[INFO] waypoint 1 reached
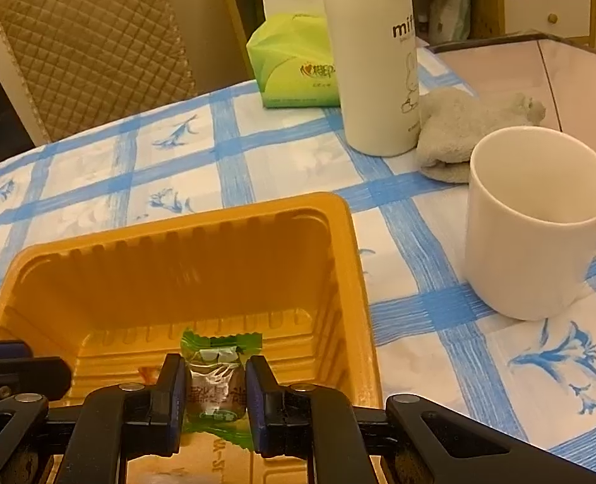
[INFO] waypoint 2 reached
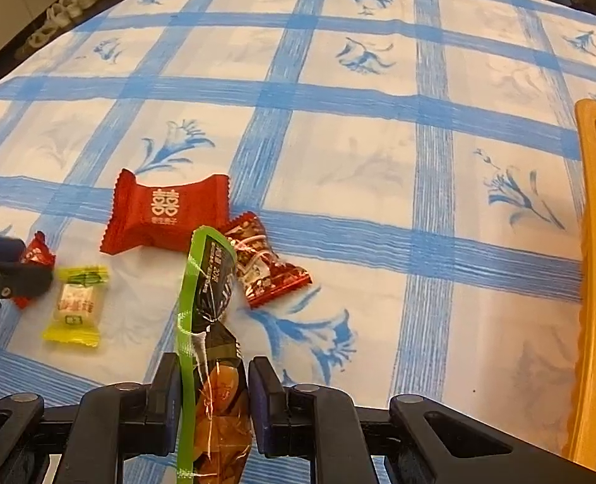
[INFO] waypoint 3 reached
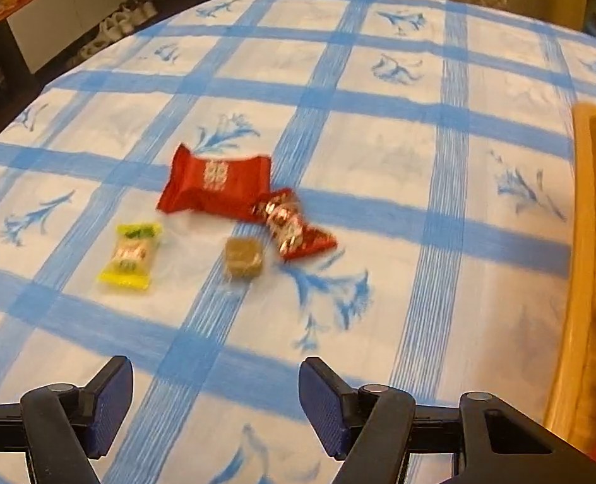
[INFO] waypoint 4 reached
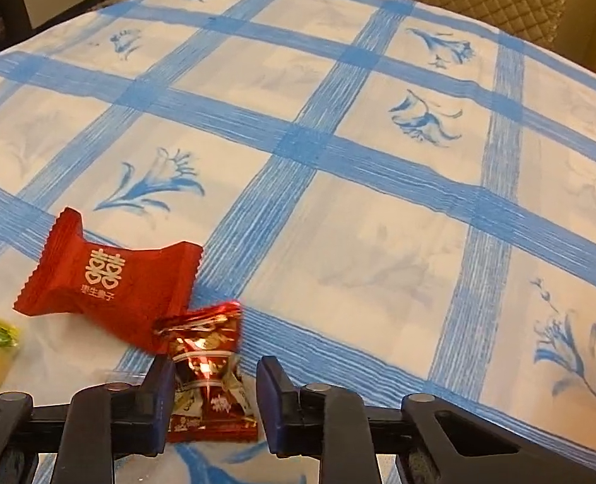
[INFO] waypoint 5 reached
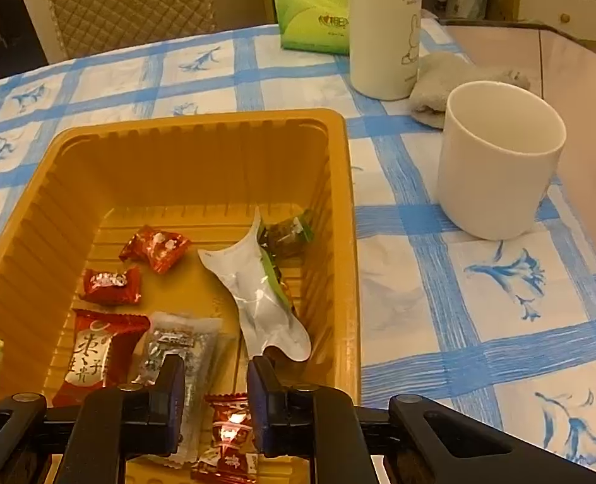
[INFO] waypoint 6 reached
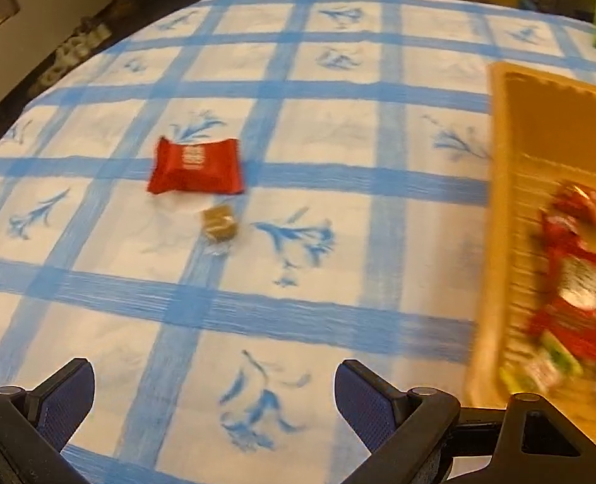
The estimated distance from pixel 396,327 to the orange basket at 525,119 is 20 centimeters.
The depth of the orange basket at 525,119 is 33 centimeters.
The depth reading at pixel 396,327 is 27 centimeters.
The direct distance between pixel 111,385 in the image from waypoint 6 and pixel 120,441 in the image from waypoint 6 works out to 4 centimeters.
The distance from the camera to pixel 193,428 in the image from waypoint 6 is 23 centimeters.
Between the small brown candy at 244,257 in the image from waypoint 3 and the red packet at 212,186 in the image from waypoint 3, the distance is 5 centimeters.
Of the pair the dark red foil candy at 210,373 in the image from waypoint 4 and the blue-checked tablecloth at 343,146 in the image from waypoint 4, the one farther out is the blue-checked tablecloth.
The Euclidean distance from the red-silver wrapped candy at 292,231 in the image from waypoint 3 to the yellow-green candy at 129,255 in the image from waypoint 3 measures 10 centimeters.
